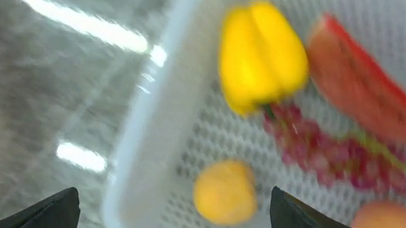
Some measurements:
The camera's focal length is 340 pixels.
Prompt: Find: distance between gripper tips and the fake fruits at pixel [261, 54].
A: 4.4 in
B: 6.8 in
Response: B

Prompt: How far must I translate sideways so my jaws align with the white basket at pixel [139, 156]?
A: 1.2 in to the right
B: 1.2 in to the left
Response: B

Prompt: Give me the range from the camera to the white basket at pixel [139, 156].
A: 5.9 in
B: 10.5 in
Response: B

